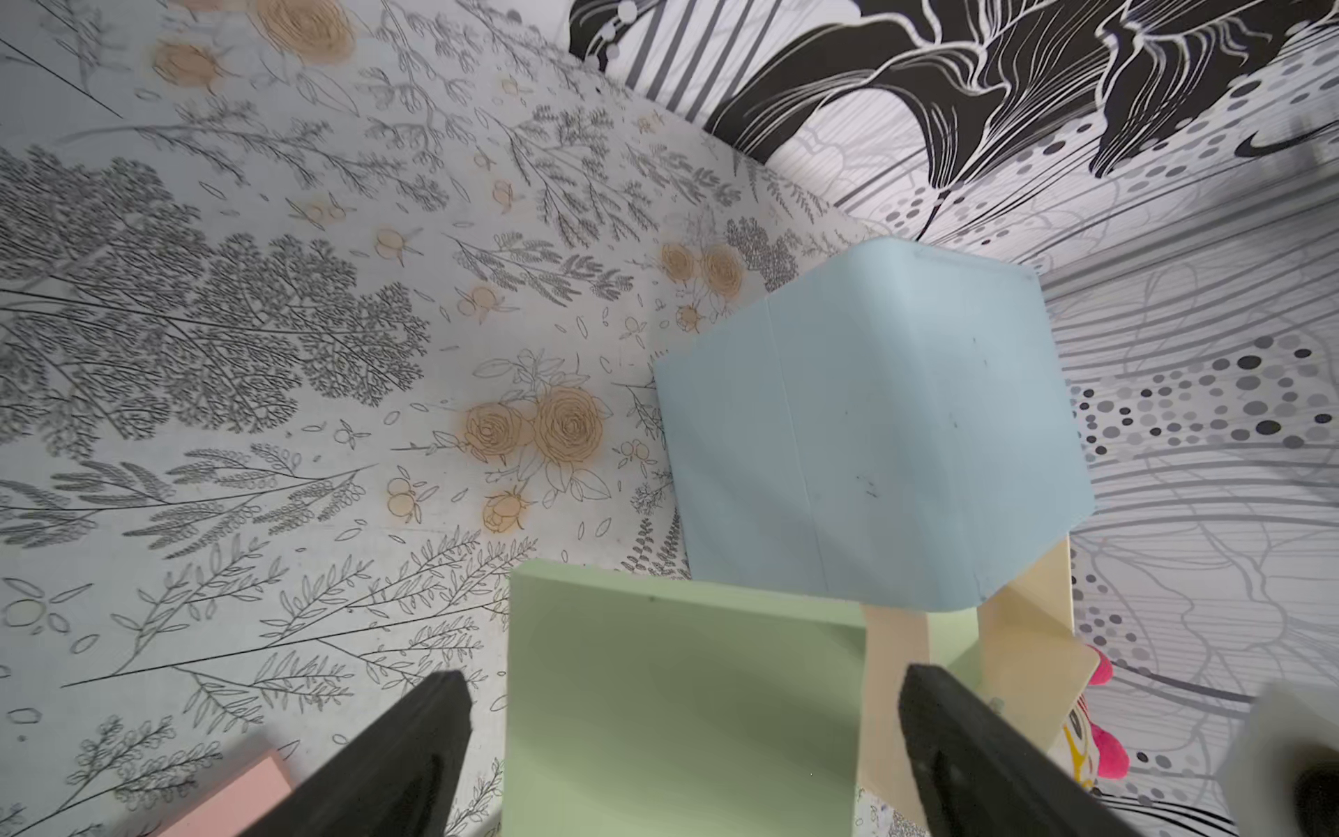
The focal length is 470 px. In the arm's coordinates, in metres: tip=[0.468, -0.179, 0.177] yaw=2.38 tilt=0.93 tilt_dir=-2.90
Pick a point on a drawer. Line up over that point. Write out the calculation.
Drawer: at (868, 434)
Going straight down, the gripper lands at: (478, 618)
Gap right in the image ≈ 0.096 m
Gap up in the image ≈ 0.066 m
Image right, in the arm's axes = (cos(yaw), sin(yaw)) = (cos(2.38), sin(2.38)) = (-0.724, 0.690)
Image up, in the arm's axes = (-sin(yaw), cos(yaw)) = (-0.690, -0.724)
Move = gap right × image right + gap up × image up = 0.096 × (-0.724, 0.690) + 0.066 × (-0.690, -0.724) = (-0.115, 0.018) m
Goal = tip + move = (0.468, -0.179) + (-0.115, 0.018) = (0.353, -0.161) m
Distance to move = √((-0.115)² + 0.018²) = 0.116 m
Already lined up (within 0.02 m)? 0.116 ≥ 0.02, so no
